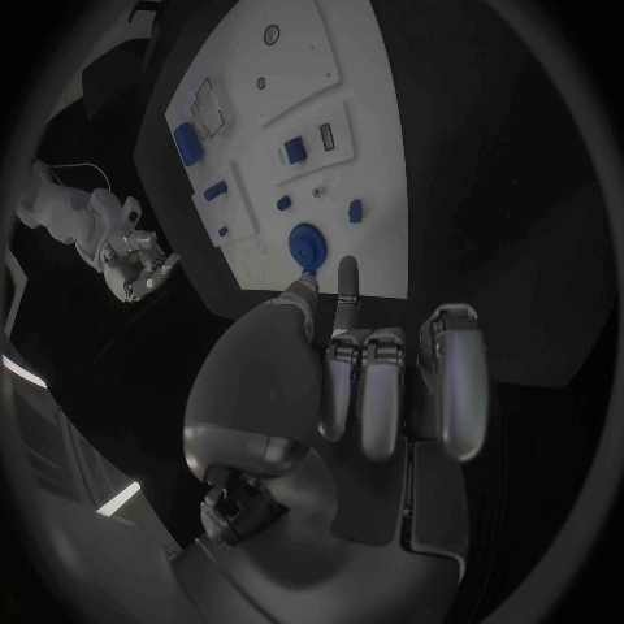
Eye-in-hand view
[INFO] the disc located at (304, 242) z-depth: 9.3 inches
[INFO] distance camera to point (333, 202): 8.0 inches
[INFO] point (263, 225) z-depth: 10.8 inches
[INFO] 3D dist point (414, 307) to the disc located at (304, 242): 7.0 inches
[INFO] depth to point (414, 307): 9.5 inches
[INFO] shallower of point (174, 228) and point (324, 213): point (324, 213)
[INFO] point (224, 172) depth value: 8.7 inches
